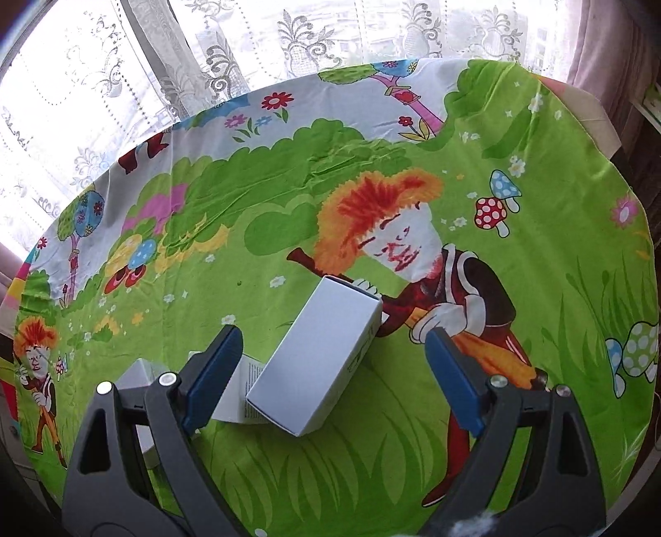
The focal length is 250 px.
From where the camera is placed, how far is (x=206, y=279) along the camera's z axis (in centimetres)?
20.5

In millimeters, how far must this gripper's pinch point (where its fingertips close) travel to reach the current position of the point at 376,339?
40

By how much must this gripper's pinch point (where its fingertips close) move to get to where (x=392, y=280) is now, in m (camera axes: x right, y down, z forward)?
(0.039, -0.020, 0.046)

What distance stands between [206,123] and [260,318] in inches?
11.45

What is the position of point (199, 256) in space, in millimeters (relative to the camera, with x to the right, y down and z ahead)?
(-130, 0, 221)

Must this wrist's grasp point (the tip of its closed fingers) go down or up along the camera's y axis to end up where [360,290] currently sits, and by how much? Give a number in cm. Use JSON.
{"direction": "up", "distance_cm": 1.9}

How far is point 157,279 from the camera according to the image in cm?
21.9

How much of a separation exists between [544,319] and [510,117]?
17.1 cm

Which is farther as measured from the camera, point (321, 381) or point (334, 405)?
point (334, 405)

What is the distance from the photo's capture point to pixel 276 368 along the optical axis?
117 mm

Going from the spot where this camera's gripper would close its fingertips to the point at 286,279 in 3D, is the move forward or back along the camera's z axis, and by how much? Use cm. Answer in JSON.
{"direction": "forward", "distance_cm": 6.0}

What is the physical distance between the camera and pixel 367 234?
19.9 centimetres

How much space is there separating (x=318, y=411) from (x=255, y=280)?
0.393 feet

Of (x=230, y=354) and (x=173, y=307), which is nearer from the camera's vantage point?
(x=230, y=354)

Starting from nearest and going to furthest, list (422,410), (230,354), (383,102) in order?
1. (230,354)
2. (422,410)
3. (383,102)

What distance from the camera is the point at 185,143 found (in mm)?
289

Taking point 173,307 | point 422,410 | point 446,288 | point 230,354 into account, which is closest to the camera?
point 230,354

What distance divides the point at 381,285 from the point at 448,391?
0.323 ft

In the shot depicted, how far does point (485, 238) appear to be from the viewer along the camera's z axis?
17.7cm

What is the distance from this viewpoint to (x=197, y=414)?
0.207 feet

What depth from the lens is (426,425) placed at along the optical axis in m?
0.120

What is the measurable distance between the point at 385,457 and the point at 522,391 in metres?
0.097

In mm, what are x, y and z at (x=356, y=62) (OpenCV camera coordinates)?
(33, -296, 306)

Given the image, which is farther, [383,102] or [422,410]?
[383,102]

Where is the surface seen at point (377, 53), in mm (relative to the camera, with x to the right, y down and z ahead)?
(67, -316, 300)

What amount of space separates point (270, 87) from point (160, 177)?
0.664ft

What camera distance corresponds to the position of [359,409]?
0.134 meters
